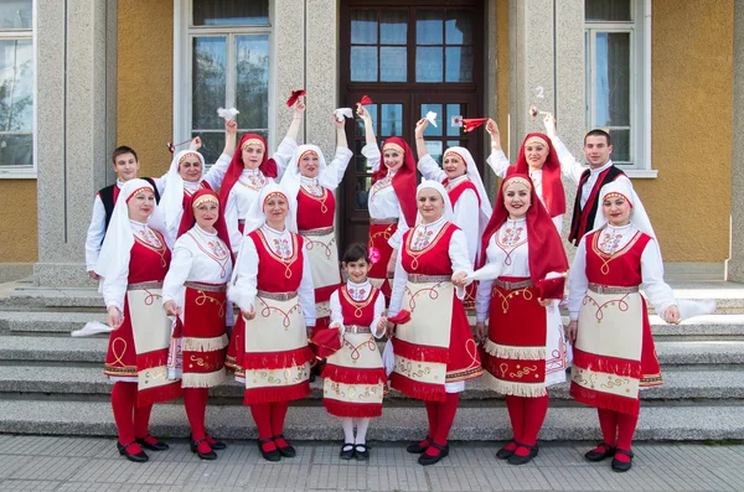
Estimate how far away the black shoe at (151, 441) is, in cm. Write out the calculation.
Edges: (138, 437), (166, 450)
True size across the view ~ 21.3 cm
Apparent size = sqrt((166 - 138)**2 + (450 - 437)**2) = 31 px
Focal length ~ 660 px
Distance from the camera = focal length * true size / apparent size = 660 * 21.3 / 31 = 453.5 cm
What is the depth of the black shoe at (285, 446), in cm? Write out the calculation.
Edges: (277, 434), (291, 457)
True size across the view ~ 18.6 cm
Apparent size = sqrt((291 - 277)**2 + (457 - 434)**2) = 27 px
Distance from the camera = focal length * true size / apparent size = 660 * 18.6 / 27 = 454.7 cm
